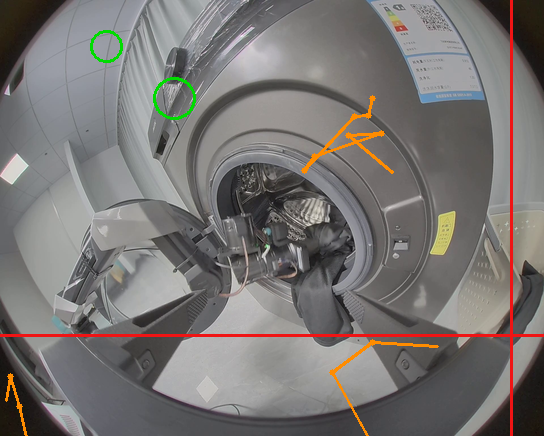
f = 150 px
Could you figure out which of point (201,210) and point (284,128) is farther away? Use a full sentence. When point (201,210) and point (284,128) are compared by camera distance, the farther is point (201,210).
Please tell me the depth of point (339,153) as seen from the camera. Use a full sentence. The range from the camera to point (339,153) is 0.127 m.
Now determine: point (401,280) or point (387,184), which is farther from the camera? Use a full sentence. Of point (401,280) and point (387,184), the camera is farther from point (401,280).
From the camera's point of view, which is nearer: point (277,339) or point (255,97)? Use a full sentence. Between point (277,339) and point (255,97), the lens is nearest to point (255,97).
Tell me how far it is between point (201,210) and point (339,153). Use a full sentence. The distance separating point (201,210) and point (339,153) is roughly 0.348 m.
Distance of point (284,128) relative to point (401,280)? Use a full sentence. The segment joining point (401,280) and point (284,128) has a length of 0.248 m.
